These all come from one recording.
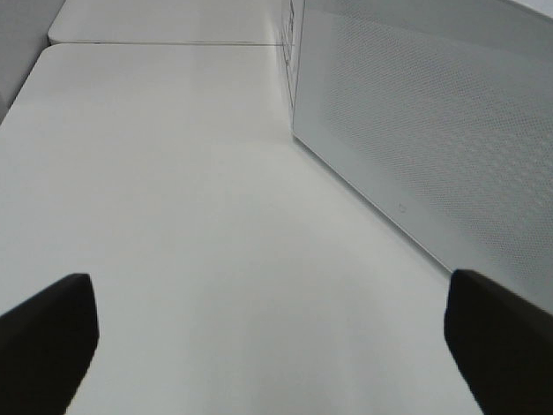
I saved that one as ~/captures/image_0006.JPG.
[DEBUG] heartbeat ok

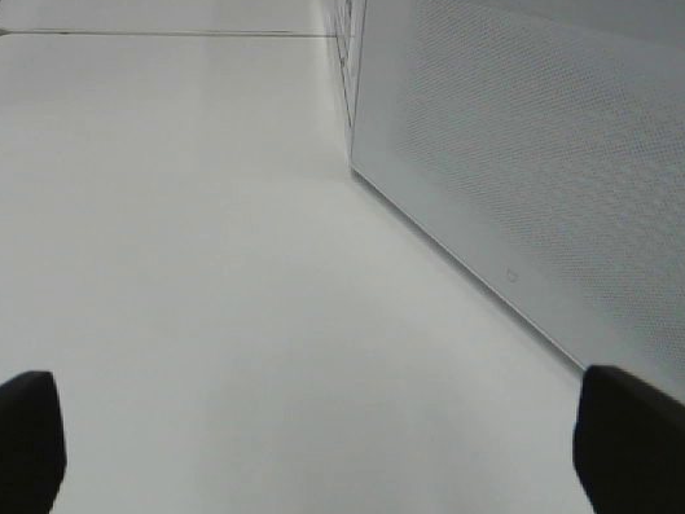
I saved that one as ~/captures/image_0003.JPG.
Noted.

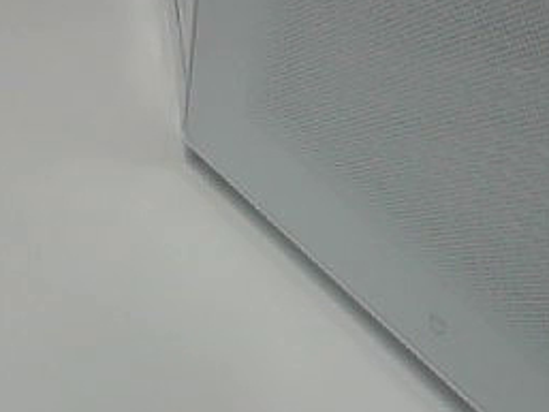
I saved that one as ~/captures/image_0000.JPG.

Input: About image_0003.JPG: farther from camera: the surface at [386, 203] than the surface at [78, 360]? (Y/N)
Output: Y.
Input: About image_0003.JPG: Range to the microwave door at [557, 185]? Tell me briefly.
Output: About 32cm from the camera.
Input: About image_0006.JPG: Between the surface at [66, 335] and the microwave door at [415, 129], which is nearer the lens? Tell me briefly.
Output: the surface at [66, 335]
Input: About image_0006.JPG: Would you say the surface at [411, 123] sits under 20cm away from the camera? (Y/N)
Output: N.
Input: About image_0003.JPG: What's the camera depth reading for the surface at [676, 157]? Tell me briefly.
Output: Maybe 26cm.
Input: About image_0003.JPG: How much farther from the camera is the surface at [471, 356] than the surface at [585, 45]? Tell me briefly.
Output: Approximately 11cm.
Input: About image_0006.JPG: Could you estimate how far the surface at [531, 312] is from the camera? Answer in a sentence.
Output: The camera is 10cm from the surface at [531, 312].
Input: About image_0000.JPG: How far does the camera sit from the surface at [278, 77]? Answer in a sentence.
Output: It's about 41cm away.
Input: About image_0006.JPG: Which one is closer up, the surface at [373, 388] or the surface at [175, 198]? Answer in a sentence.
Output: Pretty sure it's the surface at [373, 388].
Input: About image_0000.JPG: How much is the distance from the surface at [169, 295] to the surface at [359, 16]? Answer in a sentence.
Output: My estimate is 14cm.
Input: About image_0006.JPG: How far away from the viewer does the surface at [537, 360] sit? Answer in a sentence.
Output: The surface at [537, 360] sits about 9cm away.
